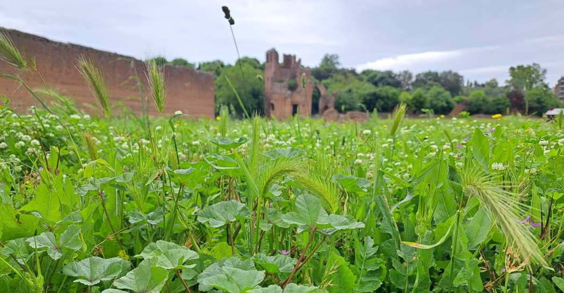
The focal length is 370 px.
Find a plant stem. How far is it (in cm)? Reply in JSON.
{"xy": [299, 260], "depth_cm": 38.1}
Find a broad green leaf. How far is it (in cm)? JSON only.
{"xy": [168, 255], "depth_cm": 35.3}
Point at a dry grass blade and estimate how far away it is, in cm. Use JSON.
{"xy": [501, 211], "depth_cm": 29.2}
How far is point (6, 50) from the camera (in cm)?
52.4
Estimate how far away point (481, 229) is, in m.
0.446
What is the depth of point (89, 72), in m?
0.525
